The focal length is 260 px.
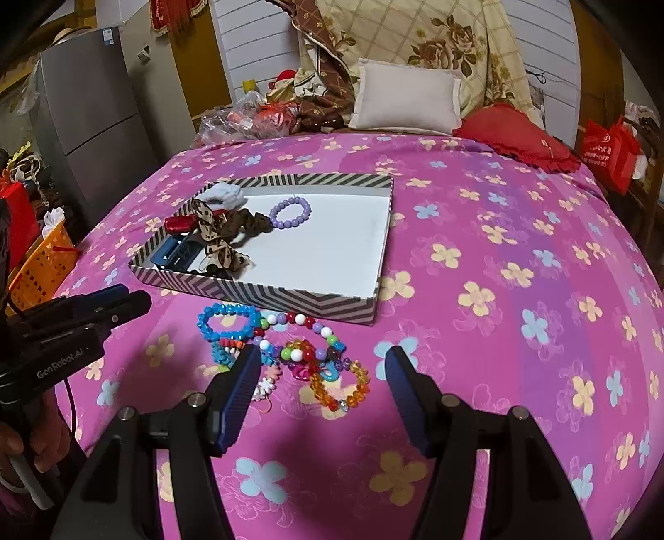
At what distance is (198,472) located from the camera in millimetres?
44

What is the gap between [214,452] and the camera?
0.062 metres

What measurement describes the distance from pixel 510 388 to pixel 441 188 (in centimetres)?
32.6

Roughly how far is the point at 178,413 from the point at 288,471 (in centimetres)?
11.8

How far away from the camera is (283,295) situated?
0.696 ft

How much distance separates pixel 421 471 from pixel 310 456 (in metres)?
0.078

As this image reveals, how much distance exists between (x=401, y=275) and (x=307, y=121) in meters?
0.848

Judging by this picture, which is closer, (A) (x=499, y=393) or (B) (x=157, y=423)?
(B) (x=157, y=423)

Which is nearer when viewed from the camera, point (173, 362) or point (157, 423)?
point (157, 423)

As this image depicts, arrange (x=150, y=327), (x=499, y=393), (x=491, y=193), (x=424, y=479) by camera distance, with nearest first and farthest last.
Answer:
(x=424, y=479)
(x=499, y=393)
(x=150, y=327)
(x=491, y=193)

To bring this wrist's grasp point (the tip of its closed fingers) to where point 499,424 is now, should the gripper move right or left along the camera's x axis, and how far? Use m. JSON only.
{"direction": "right", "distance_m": 0.060}

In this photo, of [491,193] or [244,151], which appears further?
[244,151]

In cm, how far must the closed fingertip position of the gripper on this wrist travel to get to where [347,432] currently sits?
7.4

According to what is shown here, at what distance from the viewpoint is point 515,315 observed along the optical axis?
0.624 feet

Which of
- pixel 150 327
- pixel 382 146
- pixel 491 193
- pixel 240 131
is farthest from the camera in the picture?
pixel 240 131

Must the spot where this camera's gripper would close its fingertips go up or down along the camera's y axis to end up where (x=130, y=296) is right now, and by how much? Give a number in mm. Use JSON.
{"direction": "up", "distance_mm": 28}

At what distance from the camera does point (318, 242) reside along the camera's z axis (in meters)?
0.301

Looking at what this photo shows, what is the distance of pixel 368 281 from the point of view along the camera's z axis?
0.247 m

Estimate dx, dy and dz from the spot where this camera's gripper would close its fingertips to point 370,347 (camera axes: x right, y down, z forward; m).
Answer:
(0.040, 0.015, 0.071)

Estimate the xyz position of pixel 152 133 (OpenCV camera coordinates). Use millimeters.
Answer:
(-1224, -1101, 1308)

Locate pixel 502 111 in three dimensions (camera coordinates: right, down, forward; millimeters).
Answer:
(596, -564, 522)

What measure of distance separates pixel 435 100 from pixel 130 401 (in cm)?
109.1

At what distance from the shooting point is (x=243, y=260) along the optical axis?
287mm

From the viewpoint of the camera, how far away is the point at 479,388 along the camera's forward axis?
156 mm

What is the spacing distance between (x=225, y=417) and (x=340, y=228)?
0.274 m

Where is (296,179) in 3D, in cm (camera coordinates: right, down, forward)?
(-3.7, -16.5, 37.5)

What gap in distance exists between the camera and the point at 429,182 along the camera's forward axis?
38.0cm
